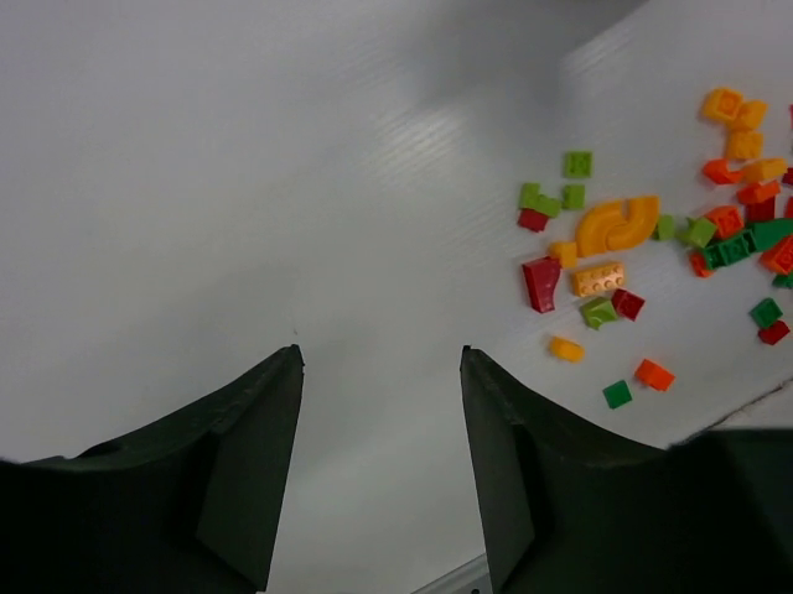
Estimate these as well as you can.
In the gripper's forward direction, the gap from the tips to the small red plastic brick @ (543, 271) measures 4.9 inches.
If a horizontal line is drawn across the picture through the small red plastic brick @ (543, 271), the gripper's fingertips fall below it.
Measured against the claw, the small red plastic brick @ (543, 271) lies right.
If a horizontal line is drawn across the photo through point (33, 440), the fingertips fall above it.
